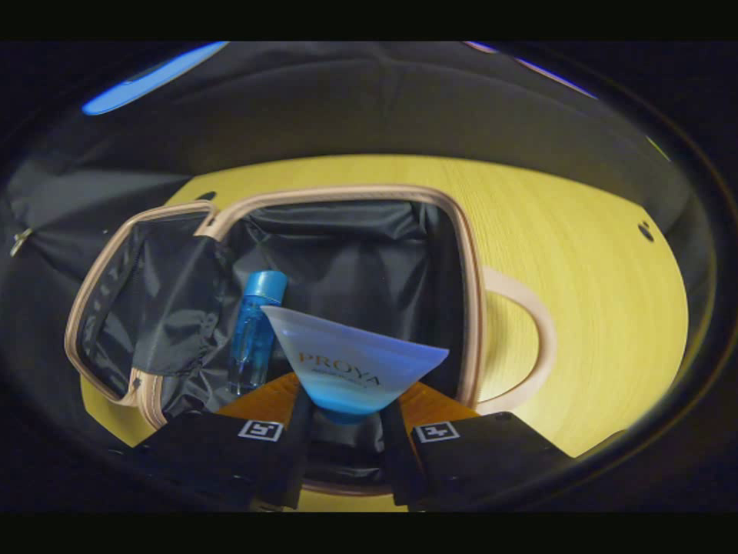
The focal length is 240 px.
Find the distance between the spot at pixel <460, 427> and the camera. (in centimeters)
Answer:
6.4
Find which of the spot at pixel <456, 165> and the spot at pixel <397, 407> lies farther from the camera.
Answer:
spot at pixel <456, 165>
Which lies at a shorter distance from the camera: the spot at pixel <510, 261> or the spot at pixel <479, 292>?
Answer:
spot at pixel <479, 292>
